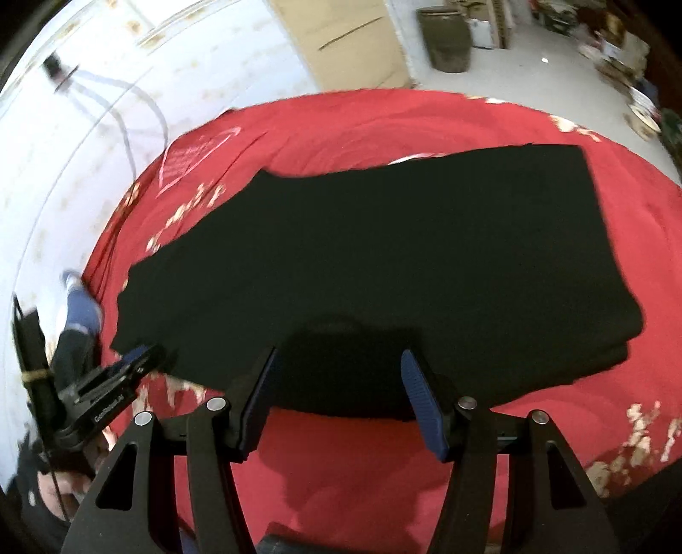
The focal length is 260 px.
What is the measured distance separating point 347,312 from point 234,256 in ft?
0.439

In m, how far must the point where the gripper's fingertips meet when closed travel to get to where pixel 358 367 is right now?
0.034

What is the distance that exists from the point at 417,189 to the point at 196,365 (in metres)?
0.248

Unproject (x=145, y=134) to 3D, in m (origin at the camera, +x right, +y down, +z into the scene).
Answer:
(-0.471, -0.367, 0.425)

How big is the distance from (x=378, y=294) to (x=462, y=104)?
27.5 cm

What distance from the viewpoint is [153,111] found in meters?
0.411

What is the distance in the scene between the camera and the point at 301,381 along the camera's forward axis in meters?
0.170

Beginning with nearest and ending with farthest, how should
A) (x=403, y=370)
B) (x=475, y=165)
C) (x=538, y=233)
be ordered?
1. (x=403, y=370)
2. (x=538, y=233)
3. (x=475, y=165)

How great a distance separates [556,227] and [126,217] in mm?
730

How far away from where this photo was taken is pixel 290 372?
0.574ft

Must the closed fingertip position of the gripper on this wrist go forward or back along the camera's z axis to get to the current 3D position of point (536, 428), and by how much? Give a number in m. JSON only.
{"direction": "back", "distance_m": 0.074}

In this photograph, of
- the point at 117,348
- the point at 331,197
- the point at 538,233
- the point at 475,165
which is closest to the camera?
the point at 538,233

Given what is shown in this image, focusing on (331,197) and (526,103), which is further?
(526,103)

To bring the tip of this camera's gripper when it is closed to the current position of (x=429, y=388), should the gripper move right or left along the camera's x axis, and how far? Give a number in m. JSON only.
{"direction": "right", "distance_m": 0.031}

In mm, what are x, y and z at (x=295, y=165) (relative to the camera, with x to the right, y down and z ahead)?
(-49, -137, 275)

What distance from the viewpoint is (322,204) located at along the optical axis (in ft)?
0.716

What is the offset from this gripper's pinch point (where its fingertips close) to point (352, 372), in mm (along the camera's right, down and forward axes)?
(8, 18, 28)

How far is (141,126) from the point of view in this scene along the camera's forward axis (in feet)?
1.334

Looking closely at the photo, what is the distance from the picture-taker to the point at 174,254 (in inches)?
11.77

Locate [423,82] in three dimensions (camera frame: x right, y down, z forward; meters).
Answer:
(0.541, -1.301, 1.240)

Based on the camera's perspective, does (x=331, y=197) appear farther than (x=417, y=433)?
Yes

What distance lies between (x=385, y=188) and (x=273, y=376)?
163mm

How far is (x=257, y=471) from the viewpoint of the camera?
0.523 feet

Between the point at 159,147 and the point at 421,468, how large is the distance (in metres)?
0.759

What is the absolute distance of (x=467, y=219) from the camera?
16.1 cm

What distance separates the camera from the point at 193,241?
11.23 inches
